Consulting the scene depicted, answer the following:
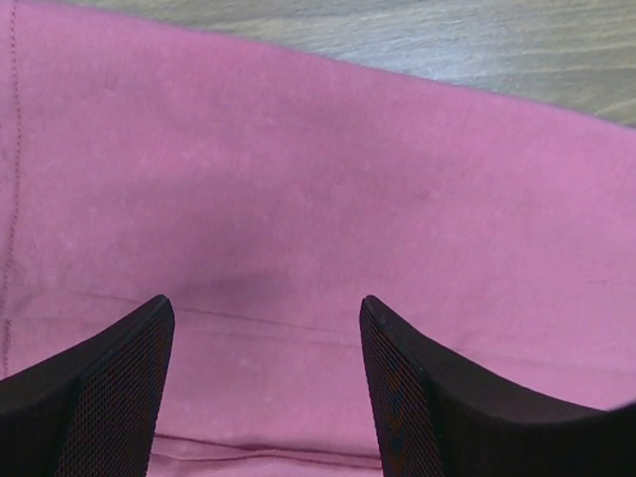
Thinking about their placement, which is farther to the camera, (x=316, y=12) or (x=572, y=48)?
(x=572, y=48)

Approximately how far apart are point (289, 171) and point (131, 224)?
6.1 centimetres

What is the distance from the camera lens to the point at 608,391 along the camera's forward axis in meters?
0.247

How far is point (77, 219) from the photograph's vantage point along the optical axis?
6.87 inches

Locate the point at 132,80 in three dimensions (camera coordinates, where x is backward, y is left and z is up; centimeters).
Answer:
(-16.9, 6.4, 5.4)

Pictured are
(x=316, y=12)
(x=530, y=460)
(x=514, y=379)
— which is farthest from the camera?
(x=514, y=379)

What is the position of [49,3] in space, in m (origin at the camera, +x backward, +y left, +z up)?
(-0.158, 0.088, 0.077)

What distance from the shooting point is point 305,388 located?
209mm

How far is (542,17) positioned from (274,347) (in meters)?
0.166

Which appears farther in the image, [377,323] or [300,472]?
[300,472]

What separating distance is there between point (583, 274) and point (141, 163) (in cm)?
19.2

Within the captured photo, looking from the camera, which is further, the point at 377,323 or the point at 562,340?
the point at 562,340

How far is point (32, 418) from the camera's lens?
0.214ft

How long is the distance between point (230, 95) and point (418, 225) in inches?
3.50

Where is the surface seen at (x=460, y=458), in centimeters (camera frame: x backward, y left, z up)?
(-6.5, -1.8, -2.8)

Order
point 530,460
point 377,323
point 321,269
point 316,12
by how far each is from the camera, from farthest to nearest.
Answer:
point 321,269 → point 316,12 → point 377,323 → point 530,460

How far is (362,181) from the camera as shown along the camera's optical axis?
196 millimetres

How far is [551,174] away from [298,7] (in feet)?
0.403

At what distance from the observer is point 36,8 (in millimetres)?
157

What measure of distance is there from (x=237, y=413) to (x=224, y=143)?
4.30 inches

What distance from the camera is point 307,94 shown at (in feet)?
0.605

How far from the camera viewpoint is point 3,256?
171mm

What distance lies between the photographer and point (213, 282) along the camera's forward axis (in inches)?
7.51
